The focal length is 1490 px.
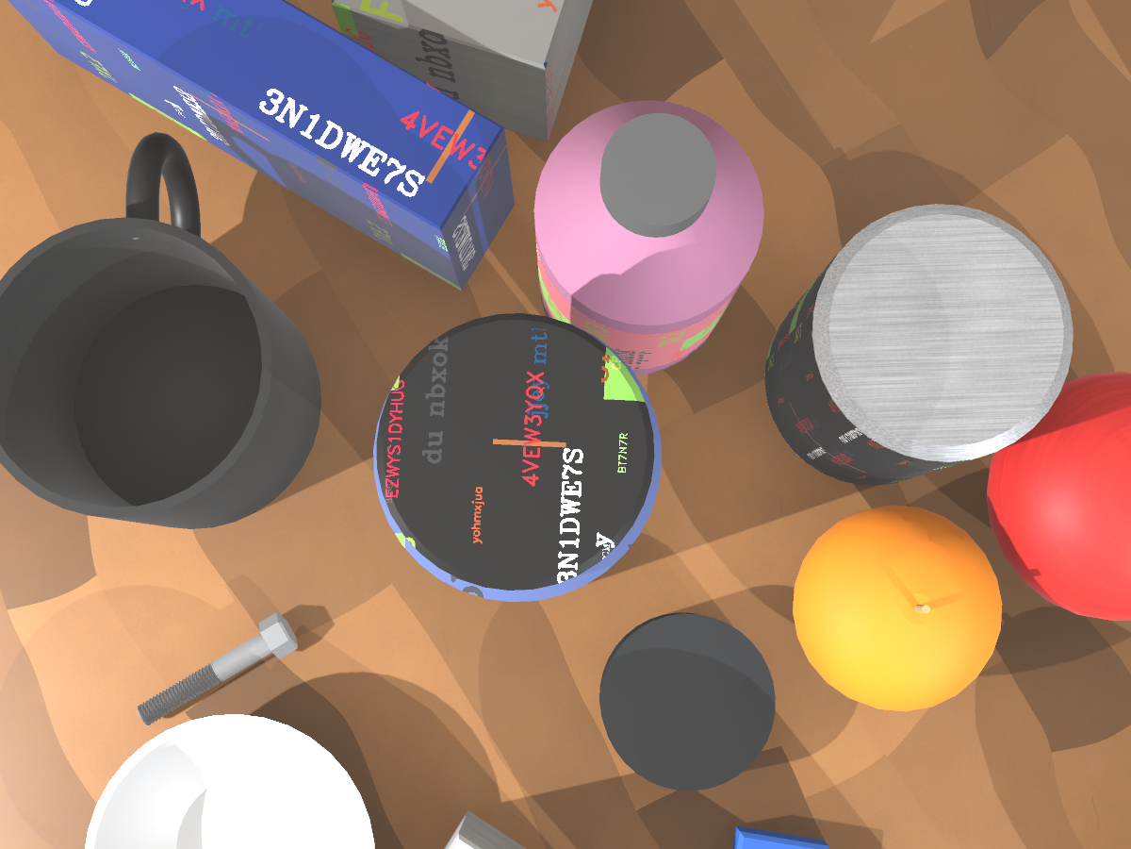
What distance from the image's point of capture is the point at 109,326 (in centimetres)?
52.7

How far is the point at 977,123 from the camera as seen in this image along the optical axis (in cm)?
54.0

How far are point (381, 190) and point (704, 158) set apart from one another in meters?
0.10

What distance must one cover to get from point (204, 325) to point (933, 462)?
0.26m

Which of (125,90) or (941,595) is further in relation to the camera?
(125,90)

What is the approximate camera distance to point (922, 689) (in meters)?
0.47

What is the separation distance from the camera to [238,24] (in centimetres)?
44.7

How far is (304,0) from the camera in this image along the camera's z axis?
1.785 feet

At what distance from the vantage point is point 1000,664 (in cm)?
51.9

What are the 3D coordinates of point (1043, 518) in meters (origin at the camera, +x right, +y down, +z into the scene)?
(0.148, 0.029, 0.463)

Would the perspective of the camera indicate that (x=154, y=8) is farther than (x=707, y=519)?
No

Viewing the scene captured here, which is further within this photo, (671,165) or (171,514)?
(171,514)

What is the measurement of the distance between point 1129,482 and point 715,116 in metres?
0.19

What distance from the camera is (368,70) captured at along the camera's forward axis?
44.6 cm

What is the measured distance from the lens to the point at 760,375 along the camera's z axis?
530mm

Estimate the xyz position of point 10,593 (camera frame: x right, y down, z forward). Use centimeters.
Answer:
(-19.3, 5.9, 52.1)

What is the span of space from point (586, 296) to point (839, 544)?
0.12m
